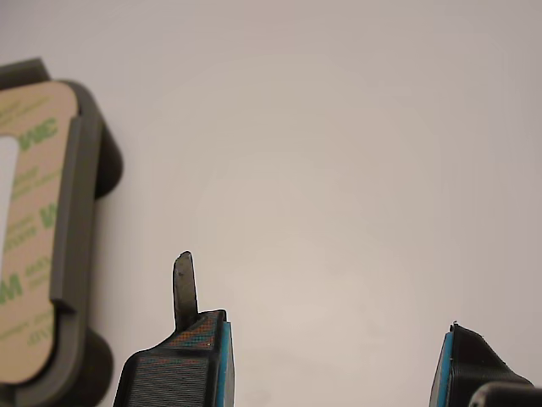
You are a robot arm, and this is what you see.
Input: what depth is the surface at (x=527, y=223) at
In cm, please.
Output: 30.6 centimeters.
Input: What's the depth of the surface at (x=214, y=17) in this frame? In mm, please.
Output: 378 millimeters.
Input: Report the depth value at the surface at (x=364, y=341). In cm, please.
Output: 28.4 centimeters.
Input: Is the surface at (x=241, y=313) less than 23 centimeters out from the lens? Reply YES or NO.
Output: NO.
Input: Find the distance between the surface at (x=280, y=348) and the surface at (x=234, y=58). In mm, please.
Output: 186 millimeters.
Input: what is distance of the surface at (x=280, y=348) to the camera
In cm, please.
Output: 28.5 centimeters.
